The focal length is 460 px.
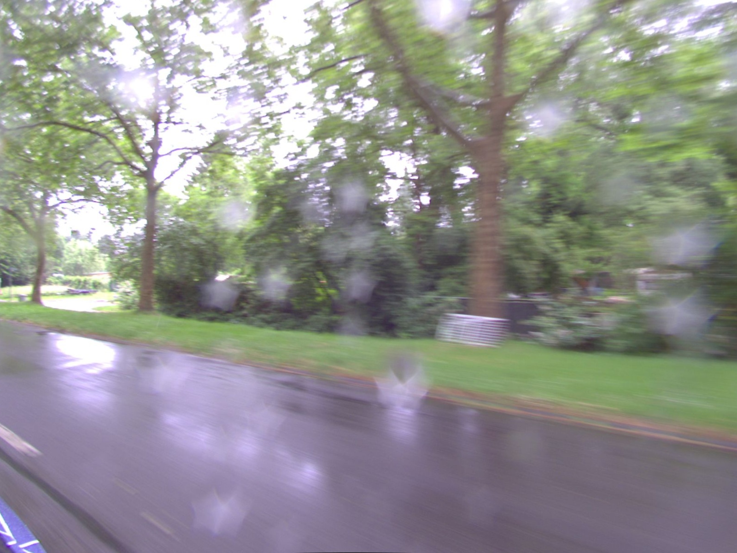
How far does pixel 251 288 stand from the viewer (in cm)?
2434

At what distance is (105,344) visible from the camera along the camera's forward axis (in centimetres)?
1199

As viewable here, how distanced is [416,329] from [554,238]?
8.59m

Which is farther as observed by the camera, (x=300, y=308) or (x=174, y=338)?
(x=300, y=308)

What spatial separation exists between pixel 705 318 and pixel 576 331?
131 inches

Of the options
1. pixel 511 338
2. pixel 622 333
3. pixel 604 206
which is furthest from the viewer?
pixel 604 206

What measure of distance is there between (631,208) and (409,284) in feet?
51.0

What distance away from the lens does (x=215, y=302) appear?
25.7m

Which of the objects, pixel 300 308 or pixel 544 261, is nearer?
pixel 544 261

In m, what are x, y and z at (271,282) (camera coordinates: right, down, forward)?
(-5.43, 0.34, 25.68)

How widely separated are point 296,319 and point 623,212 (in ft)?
61.1

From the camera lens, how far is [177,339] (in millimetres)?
10013

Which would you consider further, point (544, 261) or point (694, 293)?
point (544, 261)

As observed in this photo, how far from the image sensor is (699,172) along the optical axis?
3102 cm

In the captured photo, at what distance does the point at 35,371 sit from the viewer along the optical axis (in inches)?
298

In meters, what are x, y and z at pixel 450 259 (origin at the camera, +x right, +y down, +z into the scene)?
(3.60, -0.73, 20.34)

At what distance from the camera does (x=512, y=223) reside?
2153 cm

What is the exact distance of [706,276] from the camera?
36.3ft

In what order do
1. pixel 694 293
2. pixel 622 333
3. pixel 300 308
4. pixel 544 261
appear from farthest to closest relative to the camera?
1. pixel 300 308
2. pixel 544 261
3. pixel 622 333
4. pixel 694 293

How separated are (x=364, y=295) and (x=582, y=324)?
8146 mm

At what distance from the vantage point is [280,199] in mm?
22935

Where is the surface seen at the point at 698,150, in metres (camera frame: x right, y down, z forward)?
(9.59, -3.57, 13.62)

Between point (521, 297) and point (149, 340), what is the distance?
28527 millimetres
